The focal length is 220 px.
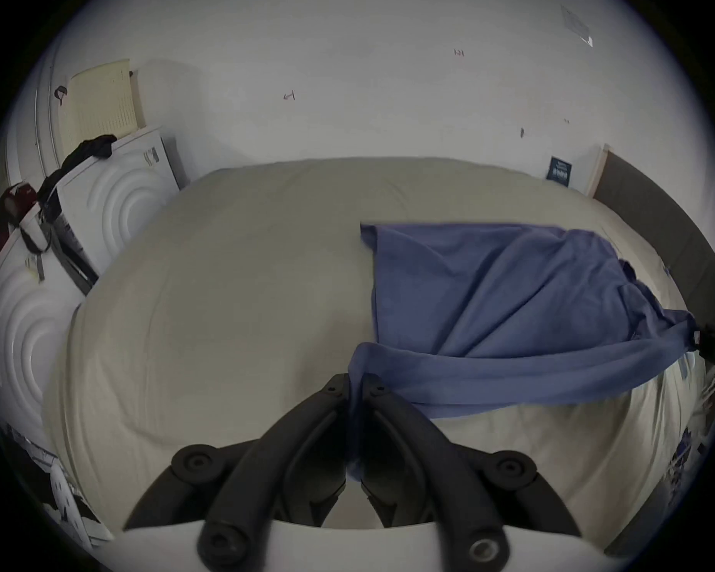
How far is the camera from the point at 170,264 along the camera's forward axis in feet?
1.027

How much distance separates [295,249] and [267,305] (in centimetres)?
10.5

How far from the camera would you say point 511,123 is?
59.8cm

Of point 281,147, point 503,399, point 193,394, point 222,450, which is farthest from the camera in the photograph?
point 281,147

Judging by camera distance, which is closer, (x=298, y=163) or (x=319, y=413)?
(x=319, y=413)

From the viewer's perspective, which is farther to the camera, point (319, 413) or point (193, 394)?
point (193, 394)

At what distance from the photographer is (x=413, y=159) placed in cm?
65.9

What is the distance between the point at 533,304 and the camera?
0.210m

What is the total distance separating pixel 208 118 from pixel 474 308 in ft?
3.780

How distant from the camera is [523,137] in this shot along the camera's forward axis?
2.052 ft

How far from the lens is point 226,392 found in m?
0.174

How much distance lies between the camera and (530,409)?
0.475 feet

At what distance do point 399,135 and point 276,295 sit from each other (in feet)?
2.619

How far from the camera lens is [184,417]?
0.150 metres

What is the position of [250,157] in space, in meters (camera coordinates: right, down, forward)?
(-0.470, -0.562, 0.777)

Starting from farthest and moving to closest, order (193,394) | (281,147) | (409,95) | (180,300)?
(281,147), (409,95), (180,300), (193,394)

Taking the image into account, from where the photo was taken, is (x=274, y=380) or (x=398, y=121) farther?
(x=398, y=121)

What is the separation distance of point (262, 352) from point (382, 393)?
0.161 meters

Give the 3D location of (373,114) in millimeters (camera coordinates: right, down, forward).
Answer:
(59, -647, 660)

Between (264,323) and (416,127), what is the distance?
0.867 metres

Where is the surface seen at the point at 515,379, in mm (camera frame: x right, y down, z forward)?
(143, 85, 153)

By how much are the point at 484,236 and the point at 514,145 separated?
2.702 ft

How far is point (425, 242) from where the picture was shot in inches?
11.14
